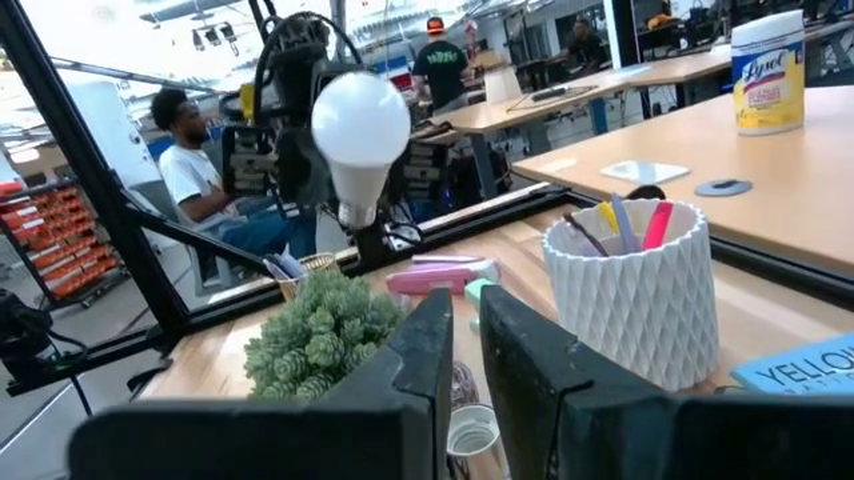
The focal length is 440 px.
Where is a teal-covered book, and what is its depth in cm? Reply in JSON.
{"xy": [810, 371], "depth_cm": 26.7}
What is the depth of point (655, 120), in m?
1.285
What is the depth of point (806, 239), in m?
0.469
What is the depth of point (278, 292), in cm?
73.5
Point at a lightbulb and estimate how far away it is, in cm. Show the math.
Location: (360, 114)
Edges: (345, 73), (381, 189)
Span in pixels = sqrt((381 - 345)**2 + (189 - 73)**2) = 121 px
Physical span ~ 7.2 cm
Distance from the camera = focal length * physical span / span in pixels = 440 * 7.2 / 121 = 26.2 cm
